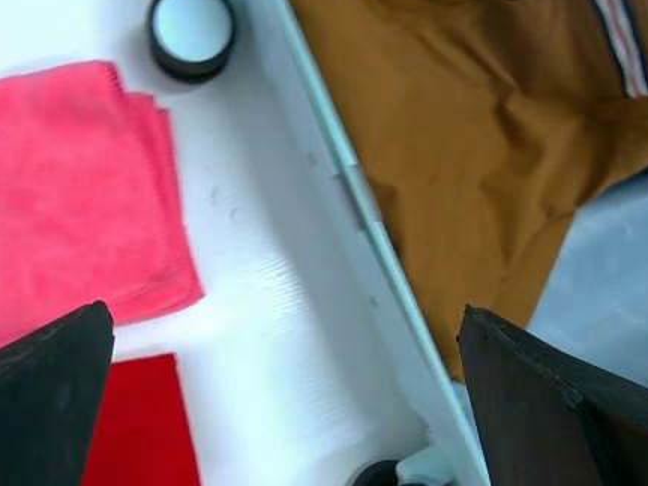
The real-world distance between pixel x=488, y=354 and the pink towel @ x=39, y=194 is approximately 297 millimetres.
The z-distance from the camera to the pink towel @ x=39, y=194 is 339 millimetres.
From where the picture was taken, pixel x=488, y=354 is about 127 millimetres away.
The Euclidean distance from pixel x=428, y=402 to pixel x=233, y=132 measures 216 millimetres.
